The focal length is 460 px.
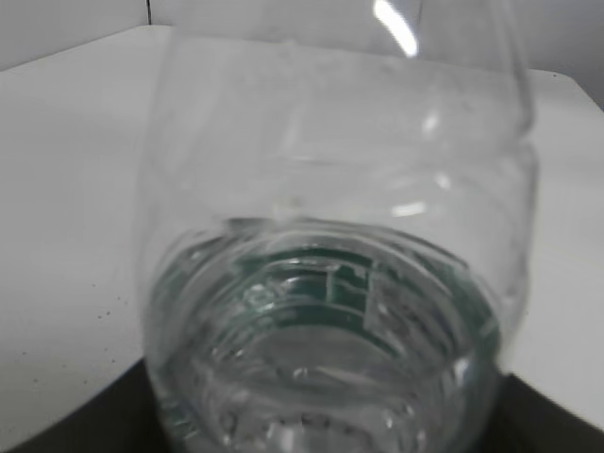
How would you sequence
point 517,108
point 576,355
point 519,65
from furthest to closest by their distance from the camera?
point 519,65 > point 517,108 > point 576,355

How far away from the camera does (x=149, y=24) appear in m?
0.675

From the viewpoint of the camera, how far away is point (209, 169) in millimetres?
318

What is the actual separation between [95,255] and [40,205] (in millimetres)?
63

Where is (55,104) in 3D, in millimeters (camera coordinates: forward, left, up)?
(392, 206, 89)

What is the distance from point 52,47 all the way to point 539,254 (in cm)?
51.7

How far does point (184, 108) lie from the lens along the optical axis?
1.339ft

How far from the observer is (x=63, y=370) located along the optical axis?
0.173 metres

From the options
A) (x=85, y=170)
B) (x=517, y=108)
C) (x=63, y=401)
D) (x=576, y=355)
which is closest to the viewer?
(x=63, y=401)

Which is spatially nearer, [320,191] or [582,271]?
[582,271]

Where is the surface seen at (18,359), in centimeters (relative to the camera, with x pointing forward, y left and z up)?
(17.6, 10.6, -5.6)

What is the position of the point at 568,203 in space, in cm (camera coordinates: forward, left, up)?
(31.0, -17.6, 0.5)

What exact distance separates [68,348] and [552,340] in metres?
0.201

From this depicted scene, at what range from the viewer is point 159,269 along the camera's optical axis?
226 mm

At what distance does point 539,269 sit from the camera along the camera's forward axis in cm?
24.7

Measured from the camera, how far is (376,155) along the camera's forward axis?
0.354 m

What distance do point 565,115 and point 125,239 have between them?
0.425 m

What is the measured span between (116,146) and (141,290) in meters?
0.154

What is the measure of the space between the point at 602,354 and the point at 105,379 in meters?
0.202

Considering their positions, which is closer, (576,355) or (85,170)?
(576,355)

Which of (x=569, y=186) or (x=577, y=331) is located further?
(x=569, y=186)

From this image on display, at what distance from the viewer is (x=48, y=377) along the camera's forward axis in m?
0.170

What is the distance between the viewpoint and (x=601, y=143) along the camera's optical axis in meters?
0.404
